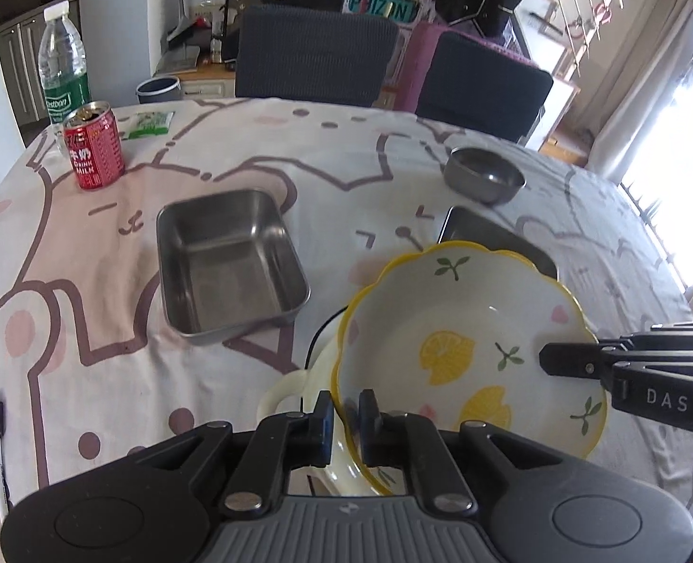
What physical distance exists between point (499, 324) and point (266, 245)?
21.8cm

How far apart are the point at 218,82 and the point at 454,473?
2.17 metres

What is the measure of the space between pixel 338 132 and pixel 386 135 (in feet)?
0.24

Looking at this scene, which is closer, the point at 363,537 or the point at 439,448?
the point at 363,537

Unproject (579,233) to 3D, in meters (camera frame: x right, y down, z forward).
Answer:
(0.380, -0.087, 0.487)

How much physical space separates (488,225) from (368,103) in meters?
0.72

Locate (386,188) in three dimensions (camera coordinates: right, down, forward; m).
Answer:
(0.048, -0.115, 0.426)

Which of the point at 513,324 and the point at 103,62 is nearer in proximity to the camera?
the point at 513,324

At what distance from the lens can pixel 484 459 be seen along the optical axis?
2.76 inches

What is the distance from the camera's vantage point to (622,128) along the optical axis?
197.4 centimetres

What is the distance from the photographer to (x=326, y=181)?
16.19 inches

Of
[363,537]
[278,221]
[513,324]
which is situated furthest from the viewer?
[278,221]

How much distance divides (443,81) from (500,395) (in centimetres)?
101.7

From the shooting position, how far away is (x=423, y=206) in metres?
0.42

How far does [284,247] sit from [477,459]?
0.25 meters

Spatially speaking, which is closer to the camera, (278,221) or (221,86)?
(278,221)

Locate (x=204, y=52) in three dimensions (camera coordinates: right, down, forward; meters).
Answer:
(-0.889, -1.484, 1.788)

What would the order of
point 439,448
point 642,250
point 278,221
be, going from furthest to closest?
point 642,250
point 278,221
point 439,448

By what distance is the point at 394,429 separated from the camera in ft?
0.32

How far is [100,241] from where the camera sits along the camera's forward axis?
300 mm

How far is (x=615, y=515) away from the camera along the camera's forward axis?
41mm

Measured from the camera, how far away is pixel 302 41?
2.379 ft

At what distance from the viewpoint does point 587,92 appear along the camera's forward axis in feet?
7.33
